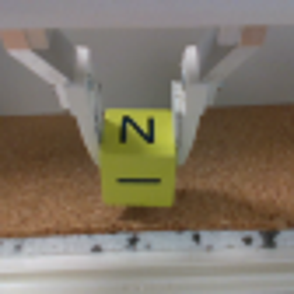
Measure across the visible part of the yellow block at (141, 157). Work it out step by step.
Physical span: about 3.2 cm
Edges: (103, 157), (173, 157)
Apparent span = 173 - 103 = 70 px
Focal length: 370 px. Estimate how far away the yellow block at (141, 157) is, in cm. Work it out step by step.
Depth = focal length * physical span / apparent span = 370 * 3.2 / 70 = 16.9 cm
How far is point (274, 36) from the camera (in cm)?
44.6
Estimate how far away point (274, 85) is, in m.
0.461
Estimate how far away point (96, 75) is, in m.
0.455
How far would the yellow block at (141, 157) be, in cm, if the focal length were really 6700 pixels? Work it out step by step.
Depth = focal length * physical span / apparent span = 6700 * 3.2 / 70 = 306.3 cm
